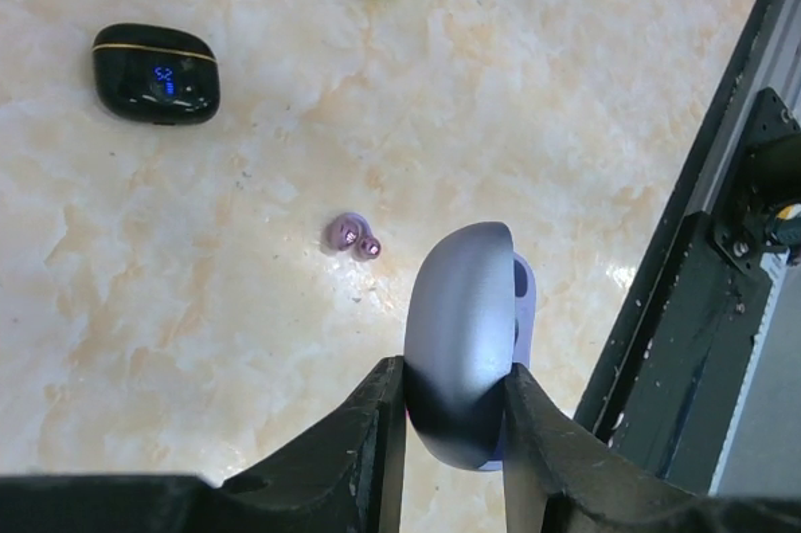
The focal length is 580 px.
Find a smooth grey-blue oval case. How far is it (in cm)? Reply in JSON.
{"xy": [472, 316], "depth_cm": 13.3}
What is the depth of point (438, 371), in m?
0.132
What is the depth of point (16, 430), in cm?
24.3
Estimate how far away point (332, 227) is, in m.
0.322
